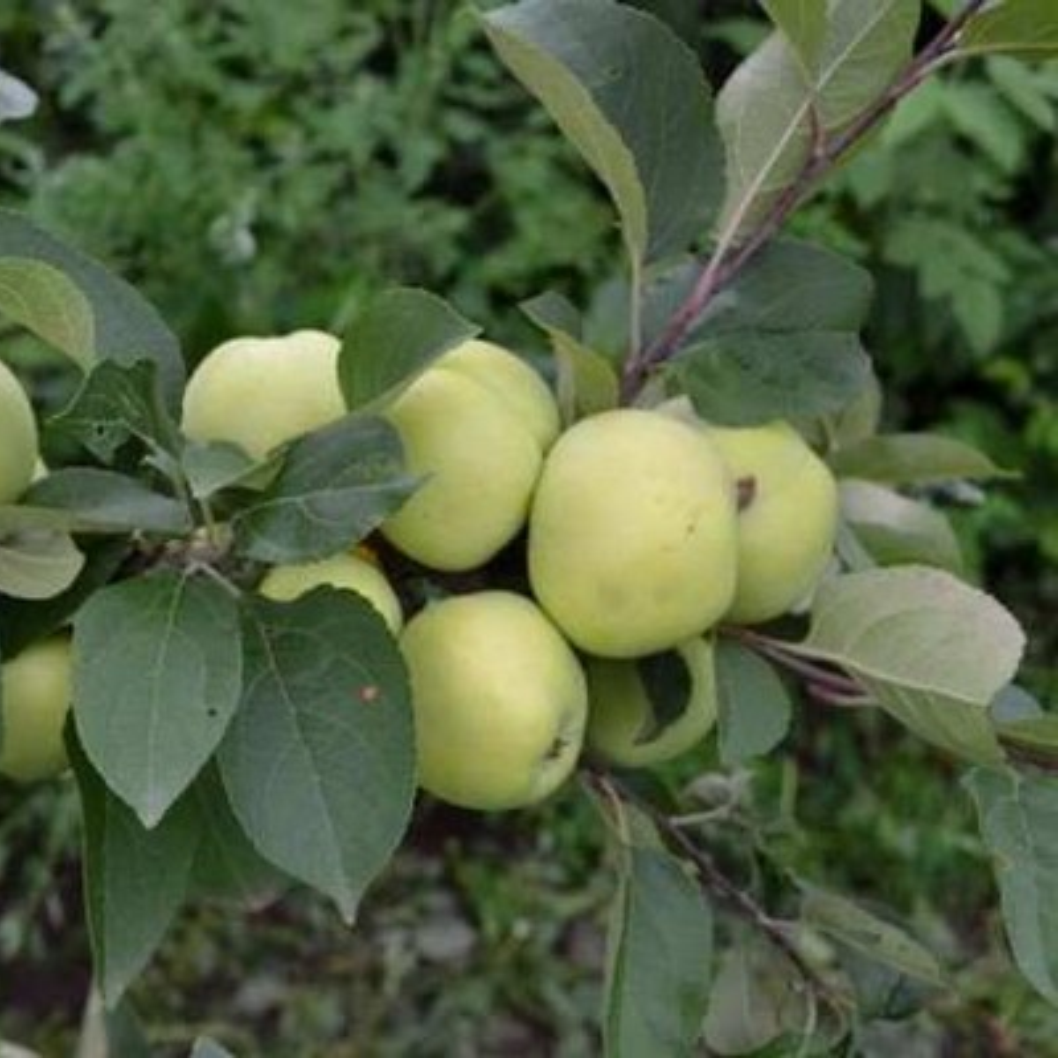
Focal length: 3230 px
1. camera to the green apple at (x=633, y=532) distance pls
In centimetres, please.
87.5 centimetres
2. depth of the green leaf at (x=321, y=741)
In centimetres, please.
86.2 centimetres
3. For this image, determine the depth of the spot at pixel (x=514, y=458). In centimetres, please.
89.5 centimetres
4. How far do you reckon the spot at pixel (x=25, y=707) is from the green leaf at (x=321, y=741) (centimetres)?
9.6 centimetres
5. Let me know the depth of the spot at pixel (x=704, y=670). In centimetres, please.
94.5 centimetres
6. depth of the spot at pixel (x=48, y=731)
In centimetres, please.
91.3 centimetres
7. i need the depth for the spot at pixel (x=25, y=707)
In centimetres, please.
91.0 centimetres
